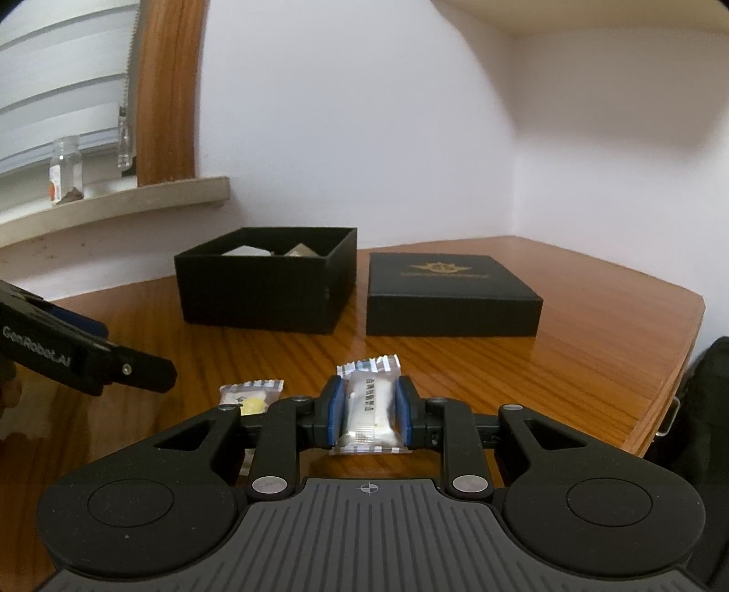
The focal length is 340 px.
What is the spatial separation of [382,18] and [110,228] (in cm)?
48.0

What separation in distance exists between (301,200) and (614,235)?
52.1 centimetres

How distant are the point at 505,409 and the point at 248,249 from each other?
0.247m

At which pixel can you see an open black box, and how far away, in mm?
(269,291), 233 mm

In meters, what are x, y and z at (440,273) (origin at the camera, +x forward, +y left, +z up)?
(0.275, -0.057, 0.023)

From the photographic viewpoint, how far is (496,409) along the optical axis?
0.537 ft

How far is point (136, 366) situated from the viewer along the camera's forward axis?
0.422 ft

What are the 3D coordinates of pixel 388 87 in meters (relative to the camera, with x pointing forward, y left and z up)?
(0.436, -0.028, 0.319)

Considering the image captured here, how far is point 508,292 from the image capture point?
0.786 ft

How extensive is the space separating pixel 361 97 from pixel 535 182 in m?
0.388

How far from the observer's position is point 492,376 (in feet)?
0.633

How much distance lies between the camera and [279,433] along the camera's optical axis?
0.076 m

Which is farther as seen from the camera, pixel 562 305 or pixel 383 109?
pixel 383 109

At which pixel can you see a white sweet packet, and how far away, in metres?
(368, 405), 0.129 metres

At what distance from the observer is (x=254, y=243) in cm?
34.7

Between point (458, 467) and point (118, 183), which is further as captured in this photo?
point (118, 183)

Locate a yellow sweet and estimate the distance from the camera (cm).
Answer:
(252, 403), 14.6 cm

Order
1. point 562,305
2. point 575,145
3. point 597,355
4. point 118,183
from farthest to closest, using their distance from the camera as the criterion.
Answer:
point 575,145 → point 118,183 → point 562,305 → point 597,355

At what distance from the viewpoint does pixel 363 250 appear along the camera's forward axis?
0.499 metres

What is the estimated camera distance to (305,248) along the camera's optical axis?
0.958 feet
